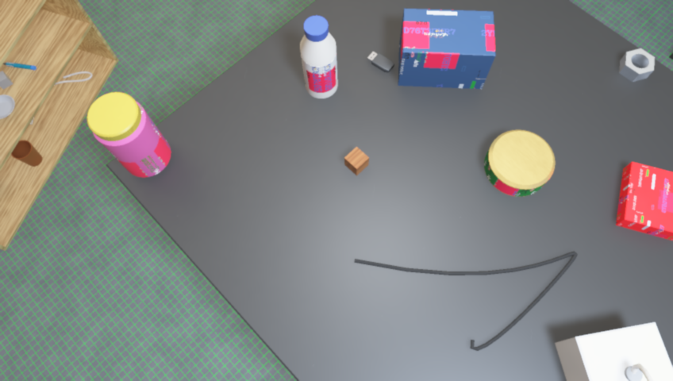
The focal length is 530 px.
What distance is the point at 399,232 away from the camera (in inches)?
27.24

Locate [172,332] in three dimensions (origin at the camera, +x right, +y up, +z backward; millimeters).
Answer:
(-475, -413, -1541)

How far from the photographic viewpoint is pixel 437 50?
697mm

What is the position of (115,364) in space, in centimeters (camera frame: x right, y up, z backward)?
(-62.9, -49.5, -151.3)

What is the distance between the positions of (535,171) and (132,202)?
1.36 meters

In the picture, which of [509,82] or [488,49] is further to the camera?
[509,82]

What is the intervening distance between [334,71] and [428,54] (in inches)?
5.00

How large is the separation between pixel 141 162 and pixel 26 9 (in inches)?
43.24

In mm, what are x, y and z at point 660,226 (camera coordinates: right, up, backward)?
(402, -45, -659)

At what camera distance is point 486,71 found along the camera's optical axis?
2.378ft

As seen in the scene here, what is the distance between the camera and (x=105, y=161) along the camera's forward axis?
1.75 m

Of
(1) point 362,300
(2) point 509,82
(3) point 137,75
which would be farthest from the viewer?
(3) point 137,75

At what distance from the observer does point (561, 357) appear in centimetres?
62.2

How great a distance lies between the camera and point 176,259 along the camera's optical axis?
1.62 metres

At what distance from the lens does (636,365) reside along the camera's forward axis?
1.779ft

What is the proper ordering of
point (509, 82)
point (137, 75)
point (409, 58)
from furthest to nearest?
point (137, 75) > point (509, 82) > point (409, 58)

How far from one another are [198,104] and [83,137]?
1.20 meters

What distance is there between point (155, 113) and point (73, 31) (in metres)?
0.35

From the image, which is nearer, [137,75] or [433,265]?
[433,265]

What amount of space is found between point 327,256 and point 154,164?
10.23 inches

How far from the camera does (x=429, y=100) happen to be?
763mm

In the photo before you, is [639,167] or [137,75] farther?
[137,75]

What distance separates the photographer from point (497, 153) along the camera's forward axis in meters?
0.69
